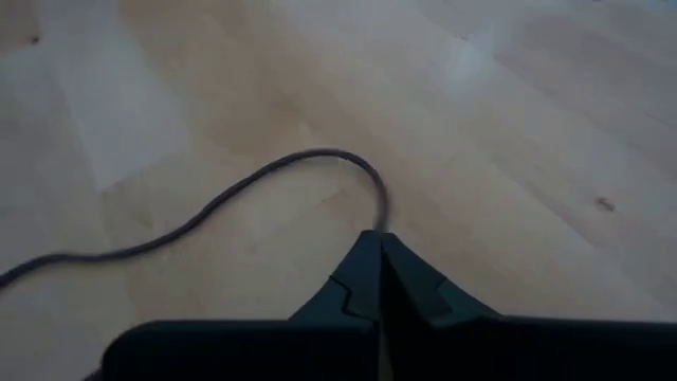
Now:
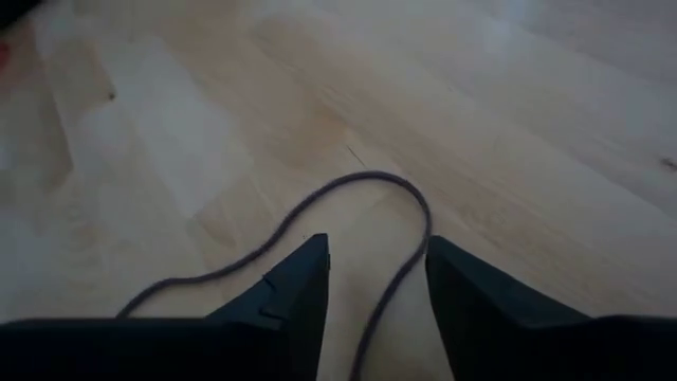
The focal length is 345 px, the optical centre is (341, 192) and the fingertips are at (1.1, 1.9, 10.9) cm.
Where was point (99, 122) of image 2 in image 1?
[15, 66]
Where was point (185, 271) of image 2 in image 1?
[83, 247]
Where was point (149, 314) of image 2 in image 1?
[24, 293]
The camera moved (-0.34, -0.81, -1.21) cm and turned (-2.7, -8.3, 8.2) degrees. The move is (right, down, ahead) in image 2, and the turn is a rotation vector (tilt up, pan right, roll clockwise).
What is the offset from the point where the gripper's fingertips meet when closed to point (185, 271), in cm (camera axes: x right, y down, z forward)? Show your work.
Same point in image 1: (83, 247)
Lens distortion: small
Corrected for the turn = (83, 247) rotated by (2.7, 8.3, -8.2) degrees = (163, 256)
Shift in x = 163 - 185 = -22 px
Pixels from centre = 163 - 341 = -178 px
Depth = (focal length * move right - pixels from centre * move ahead) / shift = (345 * (-0.34) - (-178) * (-1.21)) / (-22) = (-117.3 - 215.38) / (-22) = -332.68 / (-22) = 15.1 cm
Right of the camera = (x - centre x) * depth / focal length = (185 - 341) * 15.1 / 345 = -6.8 cm
Down from the camera = (y - centre y) * depth / focal length = (271 - 192) * 15.1 / 345 = 3.5 cm
From the fingertips = (right, down, depth) - fingertips = (-6.8, 3.5, 15.1) - (1.1, 1.9, 10.9) = (-7.9, 1.6, 4.2) cm
Is that point where the fingertips would close? no
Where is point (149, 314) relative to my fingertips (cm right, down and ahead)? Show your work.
Same point in image 1: (24, 293)
Lens distortion: small
Corrected for the turn = (24, 293) rotated by (2.7, 8.3, -8.2) degrees = (123, 301)
Shift in x = 123 - 149 = -26 px
Pixels from centre = 123 - 341 = -218 px
Depth = (focal length * move right - pixels from centre * move ahead) / shift = (345 * (-0.34) - (-218) * (-1.21)) / (-26) = (-117.3 - 263.78) / (-26) = -381.08 / (-26) = 14.7 cm
Right of the camera ~ -8.3 cm
Down from the camera ~ 5.3 cm
From the fingertips = (right, down, depth) - fingertips = (-8.3, 5.3, 14.7) - (1.1, 1.9, 10.9) = (-9.4, 3.4, 3.8) cm
Is that point where the fingertips would close? no
